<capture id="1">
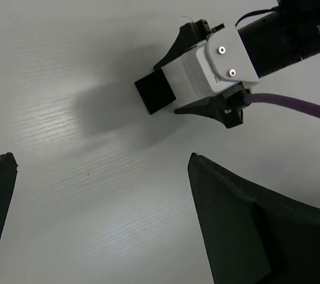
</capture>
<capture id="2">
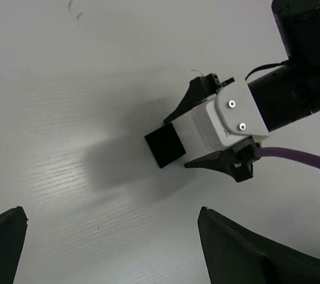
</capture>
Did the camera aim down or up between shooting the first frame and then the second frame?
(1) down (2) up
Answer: (2)
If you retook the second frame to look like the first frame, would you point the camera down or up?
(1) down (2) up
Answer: (1)
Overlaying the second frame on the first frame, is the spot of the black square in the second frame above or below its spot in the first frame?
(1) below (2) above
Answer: (1)
